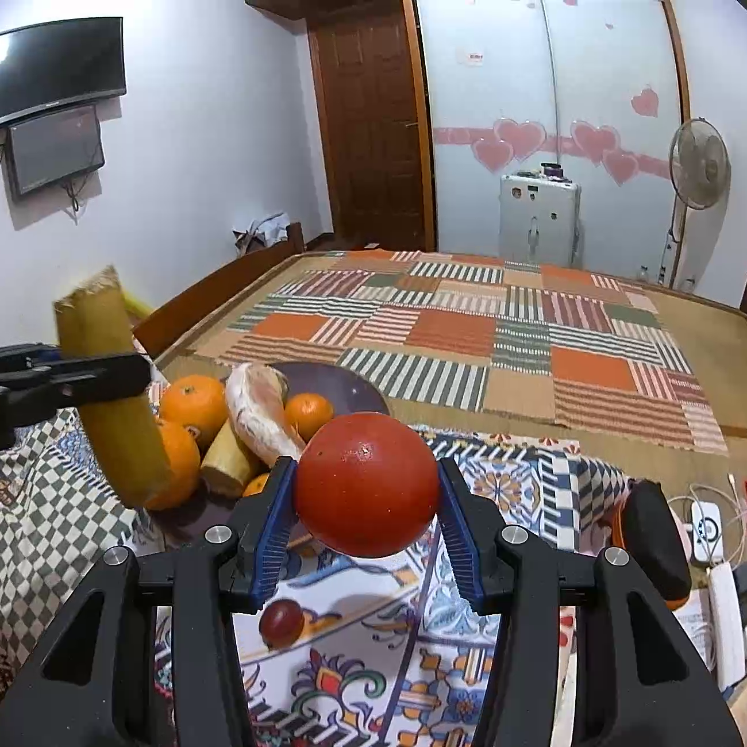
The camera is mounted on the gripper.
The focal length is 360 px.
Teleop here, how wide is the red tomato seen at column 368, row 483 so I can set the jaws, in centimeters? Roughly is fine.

5 centimeters

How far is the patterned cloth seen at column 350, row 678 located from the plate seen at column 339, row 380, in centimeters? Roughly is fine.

23 centimeters

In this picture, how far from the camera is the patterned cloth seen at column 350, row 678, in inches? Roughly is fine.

5 inches

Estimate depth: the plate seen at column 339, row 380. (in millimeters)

300 millimeters

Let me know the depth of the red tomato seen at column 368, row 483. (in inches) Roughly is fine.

4 inches

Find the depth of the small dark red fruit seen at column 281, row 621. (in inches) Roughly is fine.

6 inches

